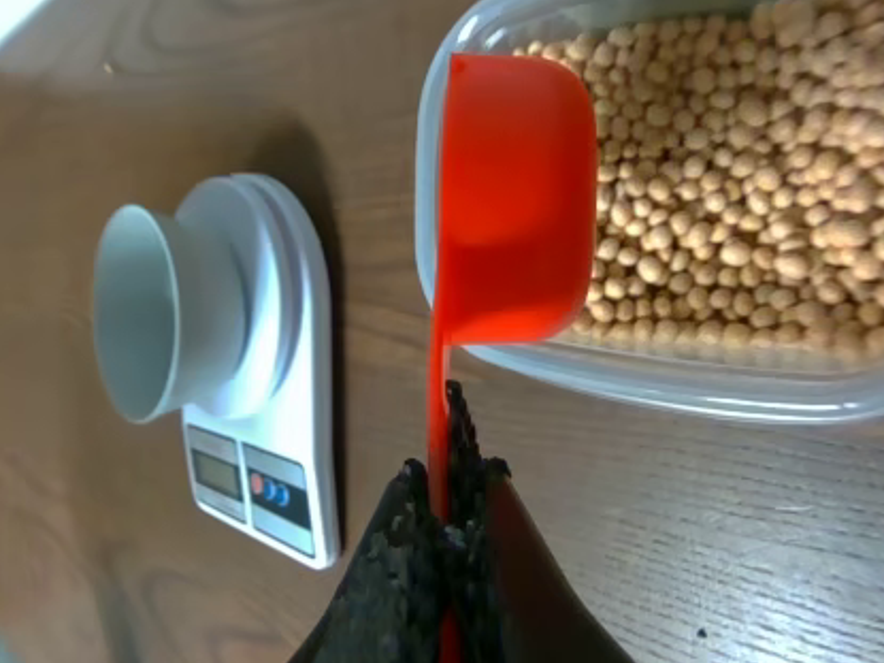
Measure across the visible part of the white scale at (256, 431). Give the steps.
Actual size ≈ 21.9 cm
Opposite edges: (249, 175), (263, 541)
Apparent size = √((263 − 249)² + (541 − 175)²) = 366 px
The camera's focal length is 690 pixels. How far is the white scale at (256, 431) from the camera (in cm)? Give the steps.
Depth = focal length × actual size ÷ apparent size = 690 × 21.9 ÷ 366 = 41.3 cm
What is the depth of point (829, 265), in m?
0.17
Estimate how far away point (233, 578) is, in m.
0.47
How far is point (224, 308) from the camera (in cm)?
36.1
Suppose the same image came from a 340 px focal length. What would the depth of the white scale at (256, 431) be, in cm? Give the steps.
Depth = focal length × actual size ÷ apparent size = 340 × 21.9 ÷ 366 = 20.3 cm
